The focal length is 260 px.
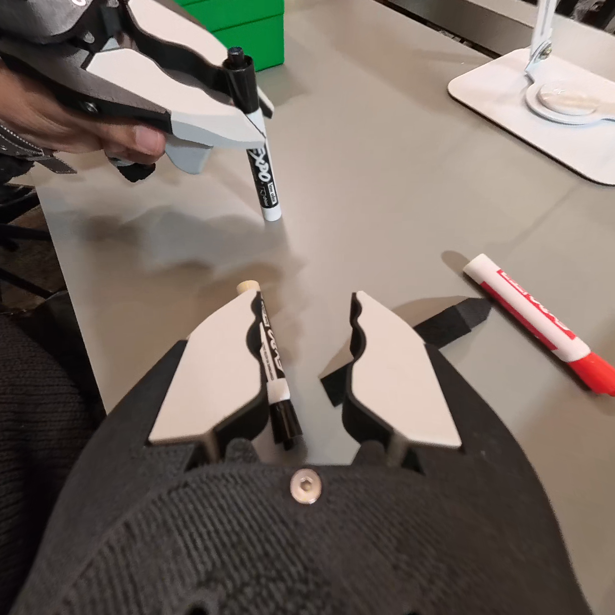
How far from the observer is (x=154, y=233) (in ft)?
0.810

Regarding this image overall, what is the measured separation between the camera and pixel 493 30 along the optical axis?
386 millimetres

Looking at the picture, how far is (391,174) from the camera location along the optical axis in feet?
0.885

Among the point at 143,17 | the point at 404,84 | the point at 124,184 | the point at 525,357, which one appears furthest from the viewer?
the point at 404,84

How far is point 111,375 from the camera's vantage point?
0.191m

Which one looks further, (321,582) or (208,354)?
(208,354)

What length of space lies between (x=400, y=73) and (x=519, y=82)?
146mm

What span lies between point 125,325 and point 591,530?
332mm

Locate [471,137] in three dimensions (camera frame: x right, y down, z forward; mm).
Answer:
(183, -190, 289)

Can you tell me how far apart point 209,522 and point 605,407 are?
0.822 ft

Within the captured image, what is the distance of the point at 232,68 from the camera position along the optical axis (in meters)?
0.148

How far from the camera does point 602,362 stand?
0.548ft

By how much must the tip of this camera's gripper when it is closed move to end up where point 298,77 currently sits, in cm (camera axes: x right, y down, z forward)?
(-1.2, -30.7, 20.6)

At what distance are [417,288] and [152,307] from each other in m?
0.220

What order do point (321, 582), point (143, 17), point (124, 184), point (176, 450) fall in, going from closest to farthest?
point (321, 582)
point (176, 450)
point (143, 17)
point (124, 184)

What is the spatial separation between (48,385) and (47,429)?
3.1cm

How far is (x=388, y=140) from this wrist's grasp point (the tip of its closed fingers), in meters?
0.250

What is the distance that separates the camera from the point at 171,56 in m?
0.156

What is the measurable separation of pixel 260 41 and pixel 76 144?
287 millimetres

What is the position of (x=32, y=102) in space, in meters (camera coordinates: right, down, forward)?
(-0.164, -0.122, 0.153)

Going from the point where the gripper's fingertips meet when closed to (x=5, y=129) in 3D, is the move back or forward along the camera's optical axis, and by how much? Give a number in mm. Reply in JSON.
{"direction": "forward", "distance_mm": 28}

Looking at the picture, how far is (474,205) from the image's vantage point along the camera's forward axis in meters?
0.248

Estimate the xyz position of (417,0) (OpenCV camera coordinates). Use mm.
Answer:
(187, -520, 437)

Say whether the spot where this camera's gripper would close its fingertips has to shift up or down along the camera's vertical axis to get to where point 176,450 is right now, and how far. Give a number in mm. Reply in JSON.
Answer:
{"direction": "down", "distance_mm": 40}

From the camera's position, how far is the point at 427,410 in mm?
70

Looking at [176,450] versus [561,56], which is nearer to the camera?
[176,450]
